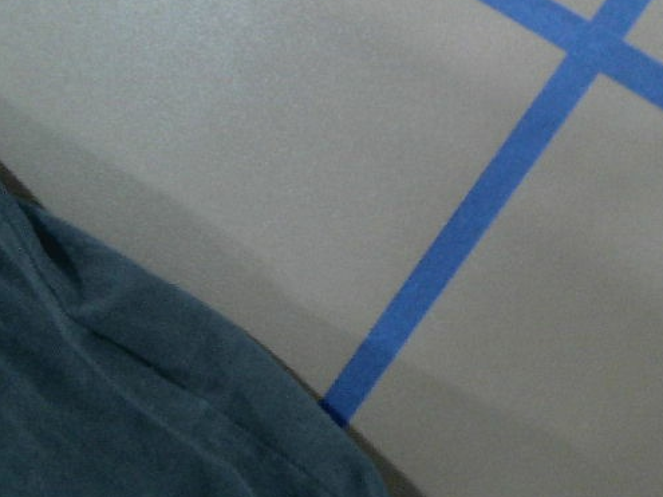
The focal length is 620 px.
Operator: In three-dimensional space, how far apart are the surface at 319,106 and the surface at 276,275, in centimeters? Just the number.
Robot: 5.1
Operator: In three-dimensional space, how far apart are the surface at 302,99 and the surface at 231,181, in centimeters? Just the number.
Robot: 3.2
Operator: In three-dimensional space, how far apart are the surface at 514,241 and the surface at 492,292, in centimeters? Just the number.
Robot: 1.5
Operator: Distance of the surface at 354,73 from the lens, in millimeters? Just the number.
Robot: 180
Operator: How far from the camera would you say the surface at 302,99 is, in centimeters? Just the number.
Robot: 18.3
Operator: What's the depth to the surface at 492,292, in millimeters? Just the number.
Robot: 166
